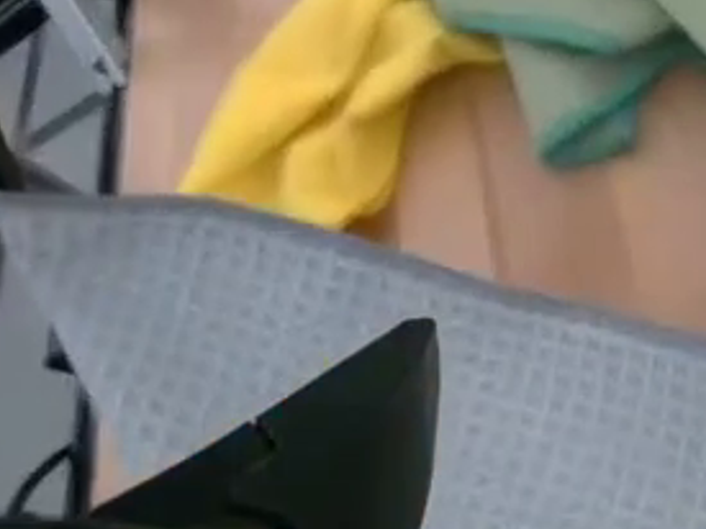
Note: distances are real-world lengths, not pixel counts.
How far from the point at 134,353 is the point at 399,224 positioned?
138mm

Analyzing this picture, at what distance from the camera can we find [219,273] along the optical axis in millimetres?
242

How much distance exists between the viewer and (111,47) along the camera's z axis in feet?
1.78

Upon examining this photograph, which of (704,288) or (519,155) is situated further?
(519,155)

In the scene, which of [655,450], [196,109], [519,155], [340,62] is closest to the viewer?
[655,450]

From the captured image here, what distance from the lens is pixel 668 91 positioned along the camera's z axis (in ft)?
0.94

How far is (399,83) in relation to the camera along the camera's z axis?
1.133 feet

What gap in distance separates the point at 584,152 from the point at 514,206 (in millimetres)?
35

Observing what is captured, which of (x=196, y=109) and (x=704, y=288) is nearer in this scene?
(x=704, y=288)

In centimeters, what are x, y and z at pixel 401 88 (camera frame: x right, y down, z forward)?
(2.1, -7.3, 34.6)

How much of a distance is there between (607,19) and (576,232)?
77mm

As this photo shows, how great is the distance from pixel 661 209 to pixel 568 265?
1.53 inches

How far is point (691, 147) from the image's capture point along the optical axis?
0.27m

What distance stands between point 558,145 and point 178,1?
32.0 cm

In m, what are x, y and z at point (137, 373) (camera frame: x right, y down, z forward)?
(-0.056, 0.029, 0.244)

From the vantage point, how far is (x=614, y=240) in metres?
0.28

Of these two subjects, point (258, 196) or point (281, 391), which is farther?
point (258, 196)

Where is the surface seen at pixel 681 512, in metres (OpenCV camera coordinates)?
(0.095, 0.073, 0.233)

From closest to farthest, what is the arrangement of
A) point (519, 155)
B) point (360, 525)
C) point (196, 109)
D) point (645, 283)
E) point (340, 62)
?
1. point (360, 525)
2. point (645, 283)
3. point (519, 155)
4. point (340, 62)
5. point (196, 109)

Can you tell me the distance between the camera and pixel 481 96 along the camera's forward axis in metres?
0.34

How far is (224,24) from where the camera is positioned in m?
0.49

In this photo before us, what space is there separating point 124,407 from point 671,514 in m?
0.16

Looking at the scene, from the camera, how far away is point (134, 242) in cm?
24.1
